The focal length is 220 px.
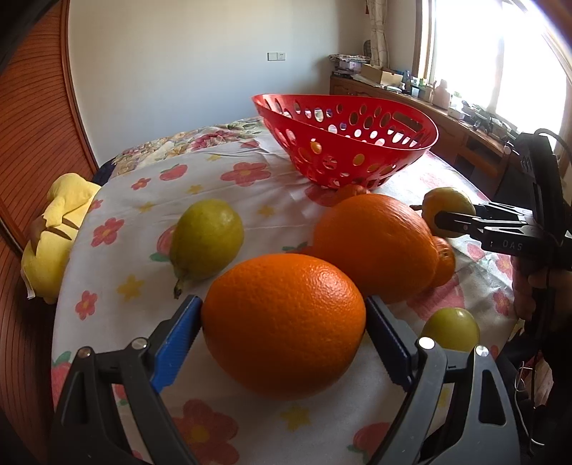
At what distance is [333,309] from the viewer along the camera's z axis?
0.282ft

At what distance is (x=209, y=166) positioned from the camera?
0.320 metres

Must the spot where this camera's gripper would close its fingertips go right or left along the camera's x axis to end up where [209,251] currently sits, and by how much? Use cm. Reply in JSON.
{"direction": "left", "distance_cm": 5.5}

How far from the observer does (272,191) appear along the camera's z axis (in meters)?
0.268

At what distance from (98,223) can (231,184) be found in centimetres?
21.1

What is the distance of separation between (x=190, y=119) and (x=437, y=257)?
215.6cm

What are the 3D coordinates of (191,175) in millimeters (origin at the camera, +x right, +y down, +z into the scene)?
(-141, -95, 303)

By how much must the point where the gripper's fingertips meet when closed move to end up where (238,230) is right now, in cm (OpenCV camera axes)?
(-3.7, -4.1, 4.7)

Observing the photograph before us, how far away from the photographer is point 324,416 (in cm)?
10.6

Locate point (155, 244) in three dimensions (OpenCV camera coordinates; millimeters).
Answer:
(-139, 7, 209)

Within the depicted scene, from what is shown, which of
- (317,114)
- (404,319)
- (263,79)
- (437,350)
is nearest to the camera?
(437,350)

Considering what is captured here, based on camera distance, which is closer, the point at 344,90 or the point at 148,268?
the point at 148,268

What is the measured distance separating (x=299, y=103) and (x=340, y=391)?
384 mm

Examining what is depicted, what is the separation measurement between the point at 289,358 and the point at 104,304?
0.642 ft

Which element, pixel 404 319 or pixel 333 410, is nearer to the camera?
pixel 333 410

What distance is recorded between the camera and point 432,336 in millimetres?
109

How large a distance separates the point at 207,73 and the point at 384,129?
1.890m

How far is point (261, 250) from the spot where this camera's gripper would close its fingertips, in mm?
80

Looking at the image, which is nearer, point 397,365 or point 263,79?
point 397,365

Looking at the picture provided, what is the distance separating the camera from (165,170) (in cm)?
31.9

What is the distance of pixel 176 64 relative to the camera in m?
1.257

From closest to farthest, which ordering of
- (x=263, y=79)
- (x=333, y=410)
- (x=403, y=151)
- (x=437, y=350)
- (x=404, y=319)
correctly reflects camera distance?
1. (x=437, y=350)
2. (x=333, y=410)
3. (x=404, y=319)
4. (x=403, y=151)
5. (x=263, y=79)

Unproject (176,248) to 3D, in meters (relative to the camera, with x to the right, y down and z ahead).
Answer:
(-0.081, 0.008, 0.151)

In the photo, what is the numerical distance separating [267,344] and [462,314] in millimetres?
131

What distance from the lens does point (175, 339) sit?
0.076 m

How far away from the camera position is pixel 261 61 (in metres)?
1.523

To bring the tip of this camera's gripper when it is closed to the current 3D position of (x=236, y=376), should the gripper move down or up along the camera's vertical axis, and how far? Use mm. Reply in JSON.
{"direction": "down", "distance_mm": 30}
